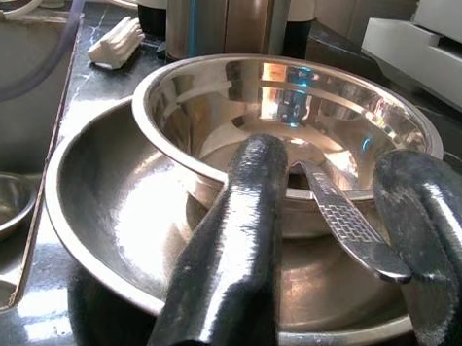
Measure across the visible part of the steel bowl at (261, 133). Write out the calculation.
True size ~ 13.3 cm
Edge pixels: (137, 123), (441, 149)
Size in the image = sqrt((441 - 137)**2 + (149 - 123)**2) = 305 px
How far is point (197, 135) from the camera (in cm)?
21.1
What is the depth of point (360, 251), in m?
0.091
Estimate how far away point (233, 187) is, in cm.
7.2
